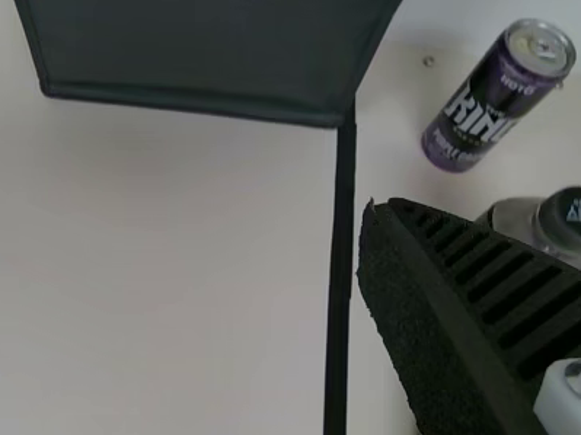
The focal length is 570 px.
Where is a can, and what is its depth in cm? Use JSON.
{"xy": [530, 57], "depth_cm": 42.1}
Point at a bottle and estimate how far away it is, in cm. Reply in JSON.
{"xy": [572, 223], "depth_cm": 34.3}
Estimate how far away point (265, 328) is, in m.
0.464
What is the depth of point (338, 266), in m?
0.493
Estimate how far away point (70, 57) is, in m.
0.495
